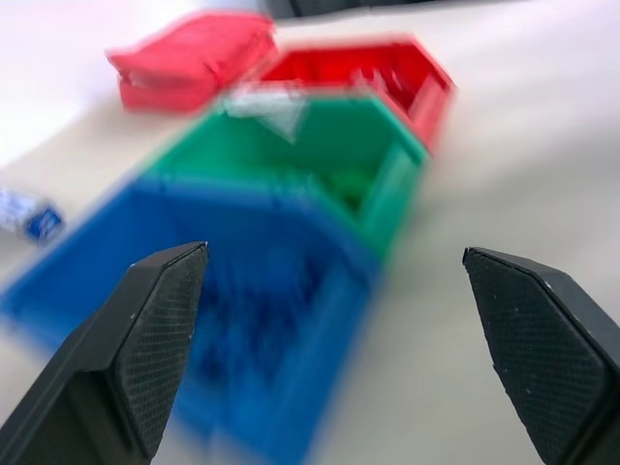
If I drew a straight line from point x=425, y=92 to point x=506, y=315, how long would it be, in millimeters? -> About 331 millimeters.
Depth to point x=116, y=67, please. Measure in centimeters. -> Close to 59.0 centimeters.
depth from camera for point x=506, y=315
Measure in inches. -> Around 3.2 inches.
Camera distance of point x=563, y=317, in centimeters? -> It's about 6.5 centimeters away.
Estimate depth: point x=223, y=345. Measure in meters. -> 0.234 meters.
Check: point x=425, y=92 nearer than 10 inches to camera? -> No.
